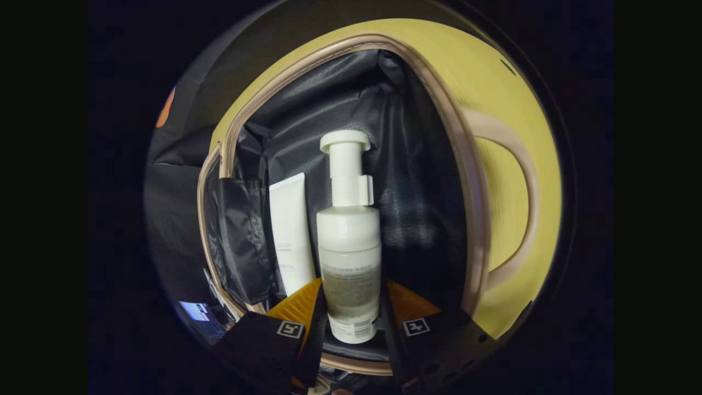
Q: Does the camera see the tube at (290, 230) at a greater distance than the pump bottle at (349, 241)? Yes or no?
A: yes
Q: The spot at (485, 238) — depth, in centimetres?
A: I'd estimate 8.2cm.
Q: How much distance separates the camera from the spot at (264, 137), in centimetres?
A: Its depth is about 22.9cm.
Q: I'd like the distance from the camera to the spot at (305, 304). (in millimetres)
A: The camera is 101mm from the spot at (305, 304).
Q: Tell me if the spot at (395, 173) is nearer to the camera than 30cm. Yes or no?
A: yes
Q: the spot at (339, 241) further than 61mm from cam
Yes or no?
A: yes
